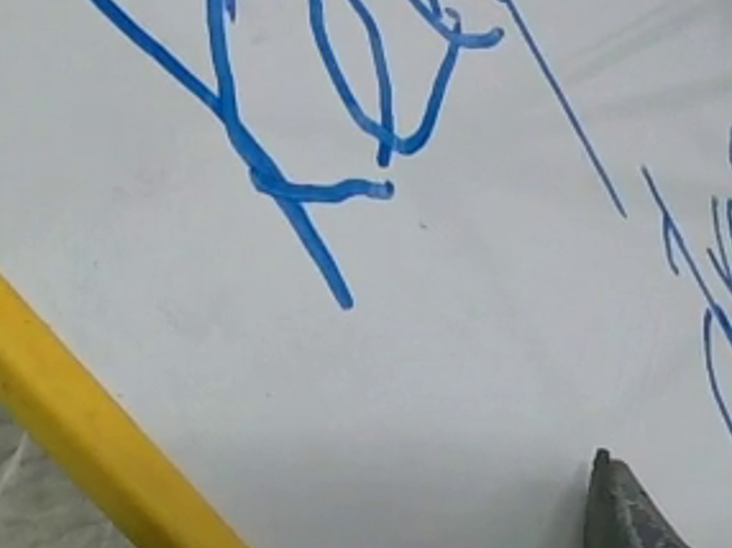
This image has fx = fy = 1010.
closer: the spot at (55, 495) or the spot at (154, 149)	The spot at (154, 149).
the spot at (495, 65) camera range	167 mm.
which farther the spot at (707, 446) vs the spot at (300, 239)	The spot at (707, 446).
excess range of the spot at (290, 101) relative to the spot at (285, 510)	24 mm.
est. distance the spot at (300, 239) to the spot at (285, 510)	33 mm.
